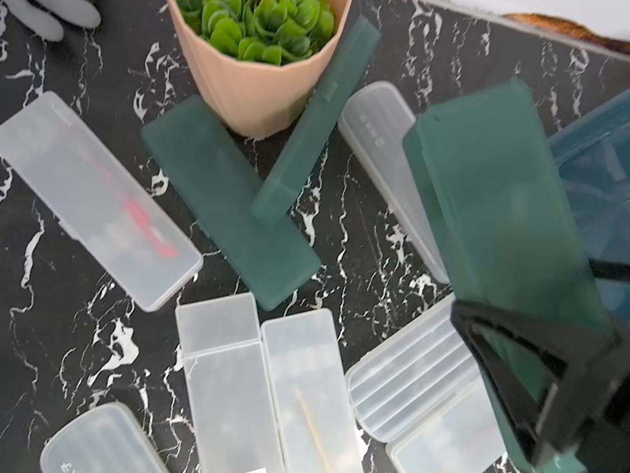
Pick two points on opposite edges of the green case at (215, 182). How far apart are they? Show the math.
Physical size ~ 19.3 cm
Opposite edges: (165, 112), (294, 291)
Apparent size = sqrt((294 - 165)**2 + (291 - 112)**2) = 221 px
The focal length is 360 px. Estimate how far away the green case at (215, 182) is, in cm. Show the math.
Depth = focal length * physical size / apparent size = 360 * 19.3 / 221 = 31.4 cm
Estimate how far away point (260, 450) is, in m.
0.318
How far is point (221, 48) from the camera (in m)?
0.258
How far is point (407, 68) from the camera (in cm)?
41.9
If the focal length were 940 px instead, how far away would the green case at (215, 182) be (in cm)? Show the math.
Depth = focal length * physical size / apparent size = 940 * 19.3 / 221 = 82.1 cm
